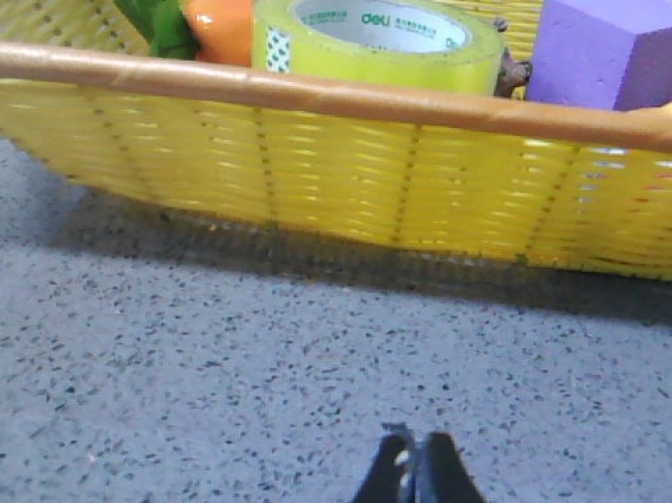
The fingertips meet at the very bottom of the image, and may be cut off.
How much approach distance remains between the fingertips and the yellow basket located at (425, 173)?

Something like 9.8 cm.

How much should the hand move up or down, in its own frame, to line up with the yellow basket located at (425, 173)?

It's 3.9 cm up.

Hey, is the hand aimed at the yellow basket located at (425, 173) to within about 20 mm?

no

